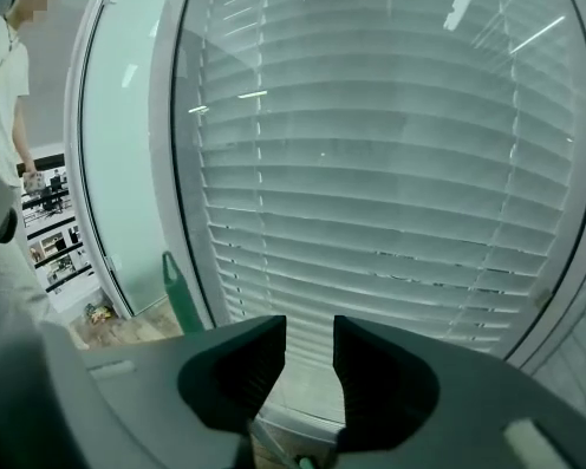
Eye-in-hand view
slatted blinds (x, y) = (404, 171)
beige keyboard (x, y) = No beige keyboard in view.
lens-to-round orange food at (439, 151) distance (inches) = Not in frame.
